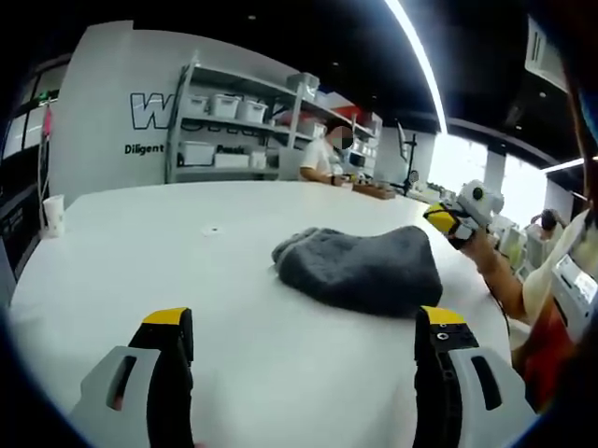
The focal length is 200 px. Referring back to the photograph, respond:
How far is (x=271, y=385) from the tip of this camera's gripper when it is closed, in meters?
0.085

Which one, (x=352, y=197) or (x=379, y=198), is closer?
(x=352, y=197)

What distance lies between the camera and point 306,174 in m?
1.579

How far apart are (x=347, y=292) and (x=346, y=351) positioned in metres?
0.080

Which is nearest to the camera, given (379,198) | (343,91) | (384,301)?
(384,301)

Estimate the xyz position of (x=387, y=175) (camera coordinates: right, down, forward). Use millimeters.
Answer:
(2446, -1435, 5270)

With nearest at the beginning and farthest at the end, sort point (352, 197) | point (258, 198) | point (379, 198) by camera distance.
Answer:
point (258, 198) < point (352, 197) < point (379, 198)

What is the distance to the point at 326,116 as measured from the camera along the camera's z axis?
3170 millimetres

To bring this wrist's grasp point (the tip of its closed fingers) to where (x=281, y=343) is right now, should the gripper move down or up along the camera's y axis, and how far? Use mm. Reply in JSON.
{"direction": "down", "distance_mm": 66}

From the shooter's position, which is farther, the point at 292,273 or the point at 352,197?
the point at 352,197

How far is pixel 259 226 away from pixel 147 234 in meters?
0.259

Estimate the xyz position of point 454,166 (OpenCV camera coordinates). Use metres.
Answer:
(4.214, -1.609, 4.152)

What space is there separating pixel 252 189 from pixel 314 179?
2.559 feet

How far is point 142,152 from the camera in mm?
1645

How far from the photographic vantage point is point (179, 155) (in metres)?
1.848

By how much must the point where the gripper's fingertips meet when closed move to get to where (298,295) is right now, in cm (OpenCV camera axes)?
(-0.3, 4.2, 12.4)

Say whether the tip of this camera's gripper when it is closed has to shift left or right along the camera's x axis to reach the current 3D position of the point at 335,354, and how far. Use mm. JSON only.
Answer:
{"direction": "right", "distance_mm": 35}

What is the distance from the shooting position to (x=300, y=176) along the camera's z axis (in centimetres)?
170.3

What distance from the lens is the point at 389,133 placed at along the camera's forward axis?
5090 millimetres

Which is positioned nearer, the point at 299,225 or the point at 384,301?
the point at 384,301

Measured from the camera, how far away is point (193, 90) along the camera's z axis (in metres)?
1.760

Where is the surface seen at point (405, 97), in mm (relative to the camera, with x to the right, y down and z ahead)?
(2431, -3022, 3546)

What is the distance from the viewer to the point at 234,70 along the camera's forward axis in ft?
6.725

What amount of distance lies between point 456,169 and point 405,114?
2.091 metres

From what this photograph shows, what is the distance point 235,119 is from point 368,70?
9.352 ft

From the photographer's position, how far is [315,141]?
1673 millimetres

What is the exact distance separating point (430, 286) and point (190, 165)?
2.304 meters
